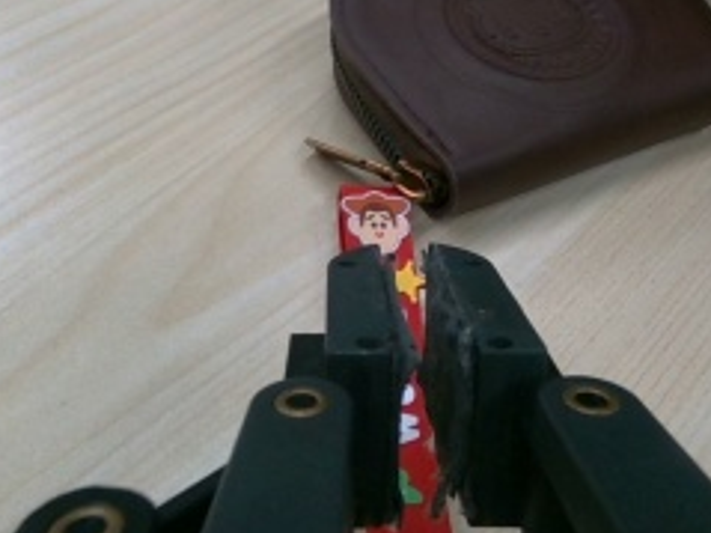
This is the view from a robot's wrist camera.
Roughly how far is the point at (x=480, y=355) from the point at (x=215, y=120) in the actual scene (millimeters)?
136
Roughly how far is the point at (x=43, y=129) from the point at (x=269, y=287) in the actual scene (millimeters)?
87
Roughly how far is the point at (x=495, y=46) from the point at (x=551, y=272) in the actual scene (millimeters)?
62
